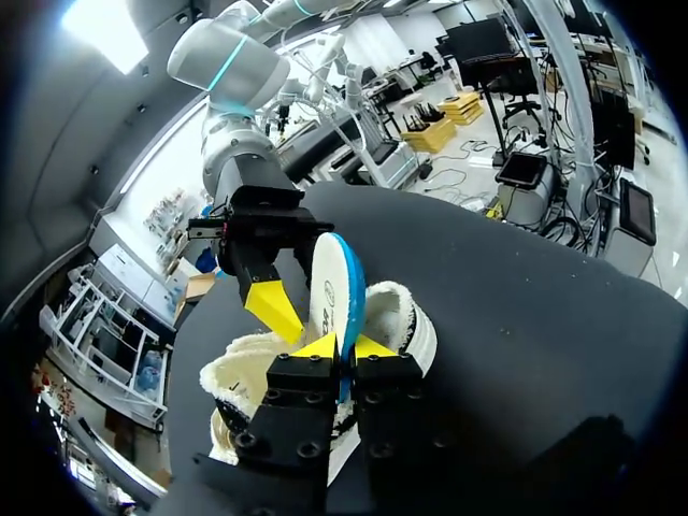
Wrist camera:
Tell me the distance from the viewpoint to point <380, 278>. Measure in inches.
9.6 in
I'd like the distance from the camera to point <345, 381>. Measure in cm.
9.4 cm
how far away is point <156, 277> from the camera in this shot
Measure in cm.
312.0 cm
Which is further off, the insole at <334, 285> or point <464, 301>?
point <464, 301>
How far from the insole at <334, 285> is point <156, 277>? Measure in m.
4.657 m
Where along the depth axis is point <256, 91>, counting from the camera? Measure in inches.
8.2 in
